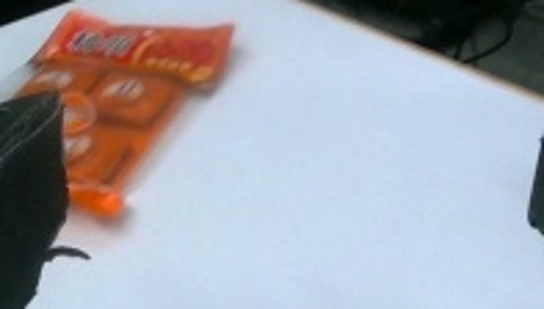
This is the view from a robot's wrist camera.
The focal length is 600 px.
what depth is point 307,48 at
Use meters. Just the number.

0.576

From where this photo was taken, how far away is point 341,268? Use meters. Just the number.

0.371

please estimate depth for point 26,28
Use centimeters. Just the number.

61.9

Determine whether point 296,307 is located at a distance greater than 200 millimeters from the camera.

Yep

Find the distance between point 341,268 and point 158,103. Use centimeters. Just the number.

20.2

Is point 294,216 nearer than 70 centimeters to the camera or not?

Yep

